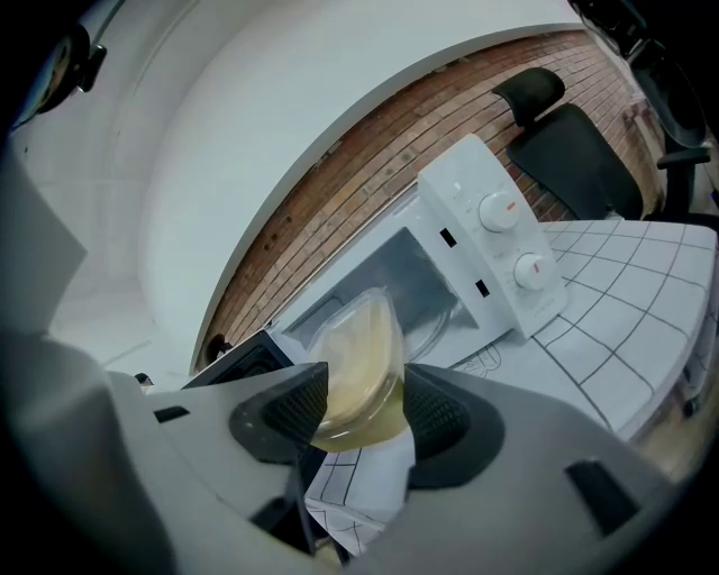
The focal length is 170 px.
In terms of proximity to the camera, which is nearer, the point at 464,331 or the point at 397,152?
the point at 464,331

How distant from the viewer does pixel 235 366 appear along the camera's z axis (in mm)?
209

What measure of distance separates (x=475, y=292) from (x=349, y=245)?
0.570ft

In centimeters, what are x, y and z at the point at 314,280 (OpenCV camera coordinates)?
(-7.3, -0.5, 24.2)

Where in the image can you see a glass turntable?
(433, 319)

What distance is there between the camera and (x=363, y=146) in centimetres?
56.5

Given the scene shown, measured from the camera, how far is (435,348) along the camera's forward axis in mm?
239

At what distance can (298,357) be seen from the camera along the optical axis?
294 millimetres

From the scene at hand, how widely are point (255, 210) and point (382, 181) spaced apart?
0.521 m

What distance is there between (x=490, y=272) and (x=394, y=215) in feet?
0.418

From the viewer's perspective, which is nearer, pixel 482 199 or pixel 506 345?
pixel 482 199

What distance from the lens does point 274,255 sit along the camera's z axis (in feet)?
2.583

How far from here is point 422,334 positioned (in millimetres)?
295

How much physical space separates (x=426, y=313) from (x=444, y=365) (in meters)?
0.147

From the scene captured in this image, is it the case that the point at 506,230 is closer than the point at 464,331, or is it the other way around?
the point at 506,230

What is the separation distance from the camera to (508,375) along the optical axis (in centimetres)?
15.9

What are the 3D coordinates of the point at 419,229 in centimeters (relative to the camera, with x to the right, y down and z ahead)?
(6.7, -6.5, 19.3)

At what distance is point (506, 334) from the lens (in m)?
0.208
